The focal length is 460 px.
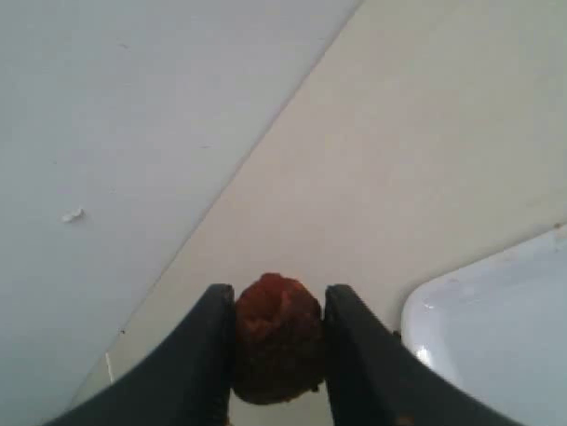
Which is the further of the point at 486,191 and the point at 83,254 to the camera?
the point at 83,254

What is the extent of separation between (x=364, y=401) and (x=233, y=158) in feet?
1.014

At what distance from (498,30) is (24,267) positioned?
1.322ft

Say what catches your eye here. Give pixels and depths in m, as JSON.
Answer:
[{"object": "held date", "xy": [276, 335], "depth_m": 0.107}]

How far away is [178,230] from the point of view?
461 millimetres

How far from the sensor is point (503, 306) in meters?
0.212

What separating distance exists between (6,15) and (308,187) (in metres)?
0.200

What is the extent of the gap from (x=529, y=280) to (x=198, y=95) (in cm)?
20.7

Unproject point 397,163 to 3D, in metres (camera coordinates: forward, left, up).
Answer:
(0.257, -0.063, 0.028)

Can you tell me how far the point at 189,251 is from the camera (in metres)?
0.497

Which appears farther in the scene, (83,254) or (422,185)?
(83,254)

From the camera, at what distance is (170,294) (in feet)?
1.805

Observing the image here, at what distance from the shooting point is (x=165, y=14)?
21.9cm

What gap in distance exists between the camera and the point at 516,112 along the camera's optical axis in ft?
0.658

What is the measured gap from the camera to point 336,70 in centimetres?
28.8

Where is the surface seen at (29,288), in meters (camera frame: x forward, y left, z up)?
(0.451, 0.246, -0.073)

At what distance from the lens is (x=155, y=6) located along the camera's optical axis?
0.213 meters

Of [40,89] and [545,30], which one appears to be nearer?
[545,30]
